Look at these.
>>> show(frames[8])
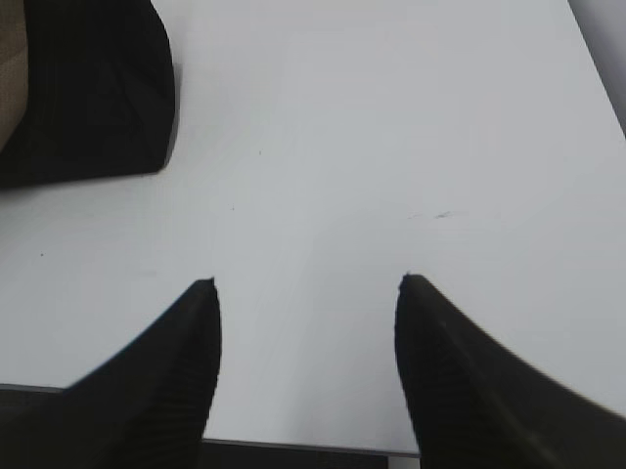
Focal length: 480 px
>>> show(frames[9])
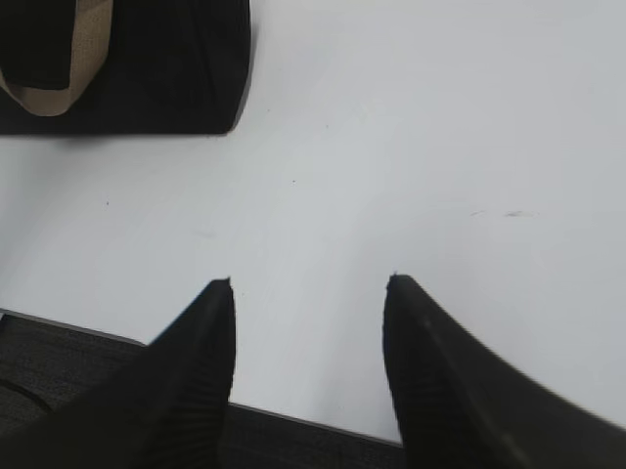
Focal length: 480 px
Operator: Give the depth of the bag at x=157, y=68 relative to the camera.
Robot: 37.2 cm.
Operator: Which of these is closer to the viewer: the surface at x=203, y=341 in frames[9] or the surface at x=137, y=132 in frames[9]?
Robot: The surface at x=203, y=341 in frames[9].
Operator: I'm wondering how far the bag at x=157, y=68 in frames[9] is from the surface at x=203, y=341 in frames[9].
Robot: 33.0 cm.
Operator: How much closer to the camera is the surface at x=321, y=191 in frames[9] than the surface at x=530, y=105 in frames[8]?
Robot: 7.4 cm.
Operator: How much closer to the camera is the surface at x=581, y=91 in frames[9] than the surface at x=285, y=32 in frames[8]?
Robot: 10.3 cm.
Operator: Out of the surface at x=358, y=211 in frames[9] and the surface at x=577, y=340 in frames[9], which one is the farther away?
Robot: The surface at x=358, y=211 in frames[9].
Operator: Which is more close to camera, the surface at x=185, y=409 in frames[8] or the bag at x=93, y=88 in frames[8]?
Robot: The surface at x=185, y=409 in frames[8].
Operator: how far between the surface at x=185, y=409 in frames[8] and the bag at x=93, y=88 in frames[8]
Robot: 33.4 cm.
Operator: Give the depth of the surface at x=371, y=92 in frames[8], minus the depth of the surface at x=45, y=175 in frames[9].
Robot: 6.8 cm.
